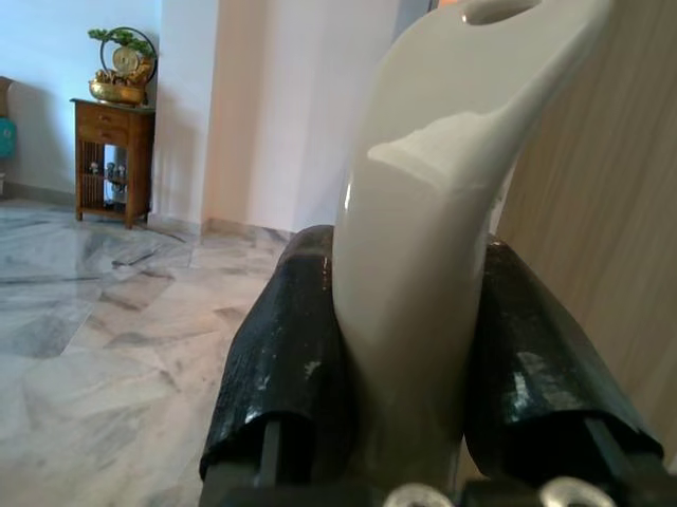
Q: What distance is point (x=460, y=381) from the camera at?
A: around 62 mm
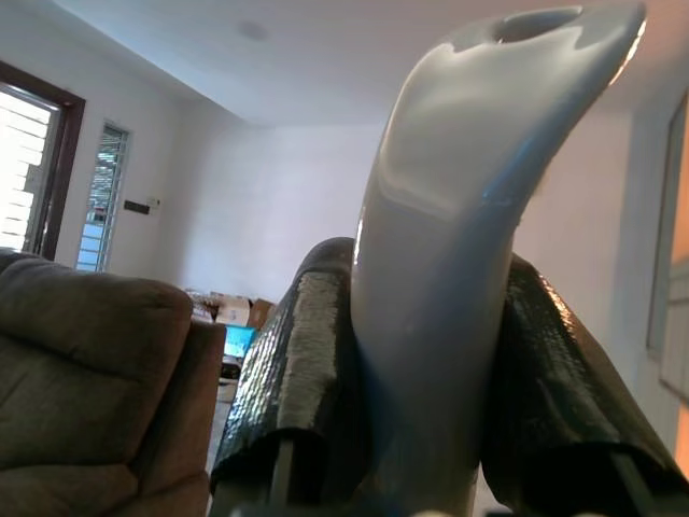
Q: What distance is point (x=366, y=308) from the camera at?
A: around 61 mm
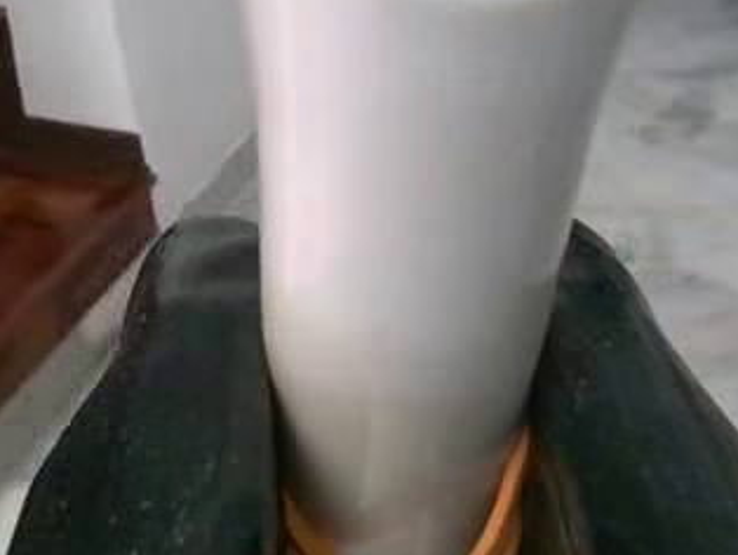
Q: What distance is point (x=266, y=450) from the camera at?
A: around 64 mm
